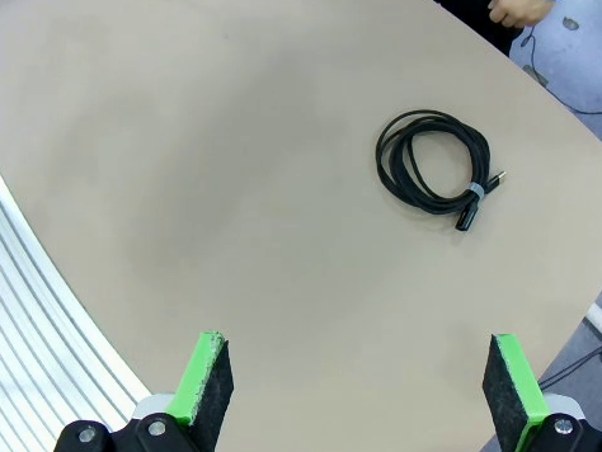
1. Next, the distance between the surface at (109, 136) and the surface at (337, 372).
[A] 70.1 inches [B] 32.7 inches [C] 7.1 inches [D] 15.3 inches
[D]
2. What's the range from the camera to the surface at (387, 357)?
[A] 10.5 inches [B] 17.8 inches
[B]
3. Can you tell how far the surface at (229, 172) is from the camera?
[A] 20.2 inches [B] 36.0 inches [C] 11.4 inches
[A]
4. Depth reading at the surface at (469, 92)?
[A] 4.5 inches [B] 21.0 inches [C] 12.6 inches [D] 7.6 inches
[B]
